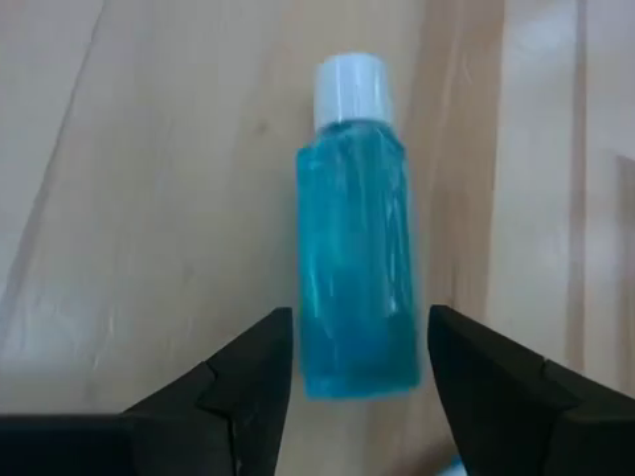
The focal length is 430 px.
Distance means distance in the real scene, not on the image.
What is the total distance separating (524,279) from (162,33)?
5.49 inches

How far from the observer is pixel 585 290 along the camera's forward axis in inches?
6.09

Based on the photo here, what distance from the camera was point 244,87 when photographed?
0.128 metres

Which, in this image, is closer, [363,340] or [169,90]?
[363,340]

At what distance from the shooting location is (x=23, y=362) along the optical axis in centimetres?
9.8

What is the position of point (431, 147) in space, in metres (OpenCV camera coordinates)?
(0.039, -0.031, 0.145)

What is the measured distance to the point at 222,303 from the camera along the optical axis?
11.4 centimetres

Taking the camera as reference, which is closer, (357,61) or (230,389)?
(230,389)

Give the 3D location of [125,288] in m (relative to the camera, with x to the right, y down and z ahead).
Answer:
(-0.048, 0.013, 0.107)

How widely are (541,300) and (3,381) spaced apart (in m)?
0.158

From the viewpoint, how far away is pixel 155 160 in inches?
4.56

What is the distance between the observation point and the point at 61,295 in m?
0.103

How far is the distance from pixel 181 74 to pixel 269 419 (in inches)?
3.79

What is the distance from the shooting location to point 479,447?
79 millimetres

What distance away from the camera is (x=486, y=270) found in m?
0.142

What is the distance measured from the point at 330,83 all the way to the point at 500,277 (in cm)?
8.5

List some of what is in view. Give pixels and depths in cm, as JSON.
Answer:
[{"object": "white cap", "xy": [352, 93], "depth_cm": 11.1}]

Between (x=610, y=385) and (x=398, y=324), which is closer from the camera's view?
(x=398, y=324)
